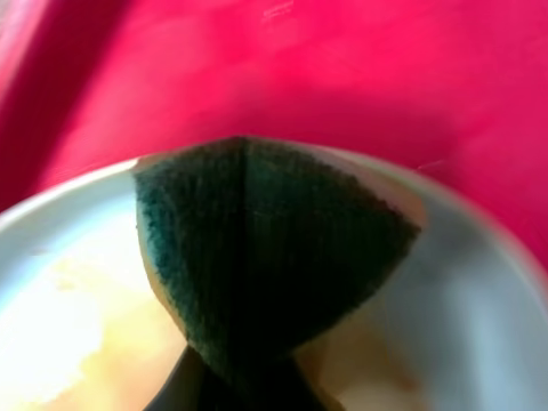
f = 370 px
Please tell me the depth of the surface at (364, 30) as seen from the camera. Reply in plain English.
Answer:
The distance between the lens and the surface at (364, 30) is 9.7 centimeters.
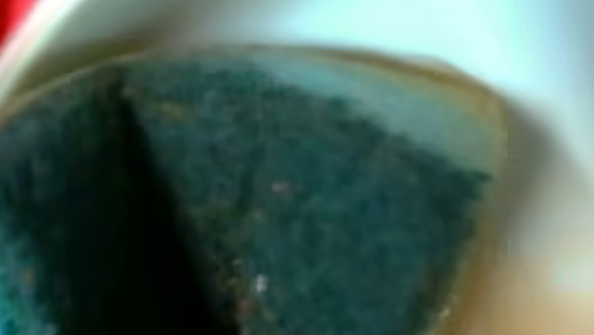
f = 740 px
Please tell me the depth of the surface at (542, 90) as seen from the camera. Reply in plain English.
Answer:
The distance between the lens and the surface at (542, 90) is 8.2 centimeters.
